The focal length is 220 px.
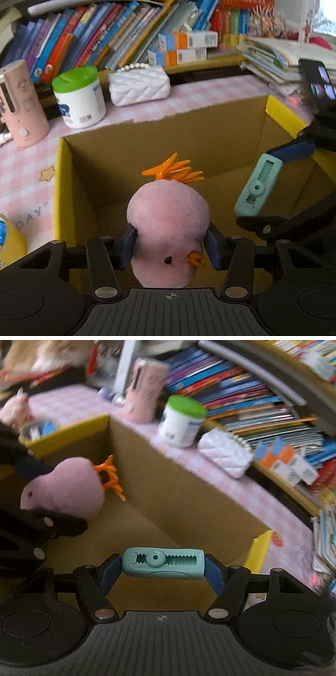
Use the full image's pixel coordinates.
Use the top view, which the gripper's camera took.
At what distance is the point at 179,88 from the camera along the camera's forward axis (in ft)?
1.619

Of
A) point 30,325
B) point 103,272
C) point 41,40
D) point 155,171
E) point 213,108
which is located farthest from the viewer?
point 41,40

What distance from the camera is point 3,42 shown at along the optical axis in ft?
1.036

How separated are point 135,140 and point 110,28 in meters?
0.385

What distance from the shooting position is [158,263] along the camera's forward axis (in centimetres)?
11.5

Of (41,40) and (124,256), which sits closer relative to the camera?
(124,256)

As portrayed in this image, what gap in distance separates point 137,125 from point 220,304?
0.581ft

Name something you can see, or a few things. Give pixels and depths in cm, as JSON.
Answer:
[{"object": "pink plush chick", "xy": [168, 231], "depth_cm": 11.8}]

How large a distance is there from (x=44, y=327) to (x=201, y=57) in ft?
1.943

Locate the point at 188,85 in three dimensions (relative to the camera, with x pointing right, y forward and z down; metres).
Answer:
(0.048, 0.508, -0.199)

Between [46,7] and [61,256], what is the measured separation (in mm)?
483

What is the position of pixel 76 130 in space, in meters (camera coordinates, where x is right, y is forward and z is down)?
(-0.175, 0.399, -0.072)

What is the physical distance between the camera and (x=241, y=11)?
52.9cm

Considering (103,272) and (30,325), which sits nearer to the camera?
(30,325)

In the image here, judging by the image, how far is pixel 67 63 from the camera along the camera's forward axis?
44.8 cm

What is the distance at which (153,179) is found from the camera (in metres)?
0.259

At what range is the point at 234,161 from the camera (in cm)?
28.9

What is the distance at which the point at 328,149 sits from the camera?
146mm
